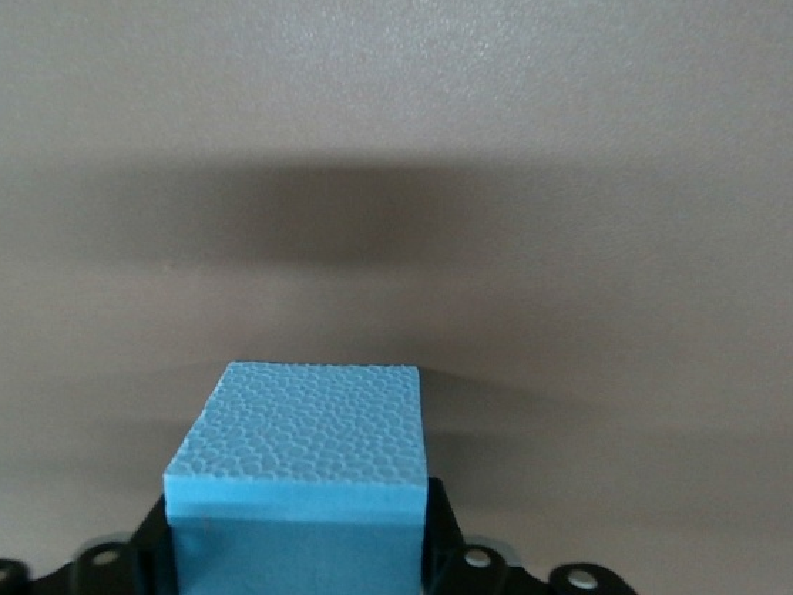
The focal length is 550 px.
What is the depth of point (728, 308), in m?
0.156
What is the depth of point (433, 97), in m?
0.144
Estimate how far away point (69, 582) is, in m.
0.107
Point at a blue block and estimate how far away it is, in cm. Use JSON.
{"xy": [295, 480], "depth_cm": 11.8}
